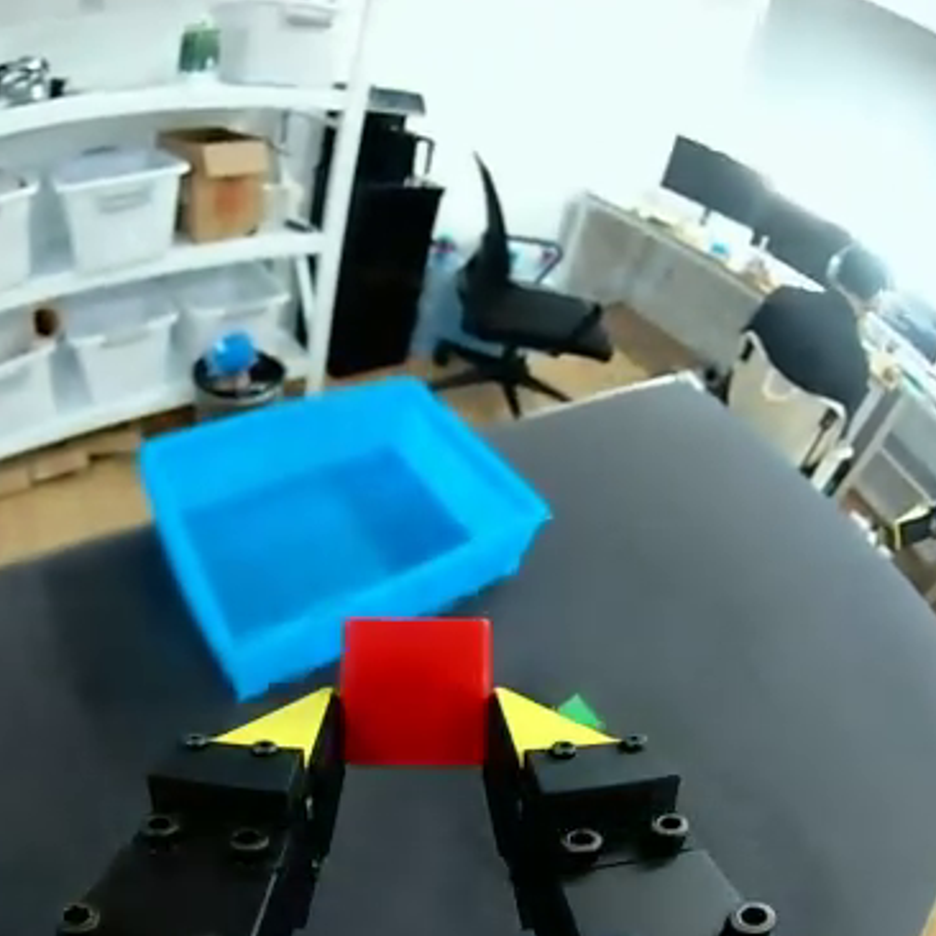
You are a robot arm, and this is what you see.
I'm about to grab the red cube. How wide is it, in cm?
3.3 cm
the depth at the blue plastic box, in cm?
26.5 cm
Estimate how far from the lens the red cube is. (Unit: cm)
11.3 cm
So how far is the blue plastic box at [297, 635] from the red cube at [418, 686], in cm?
16.7 cm
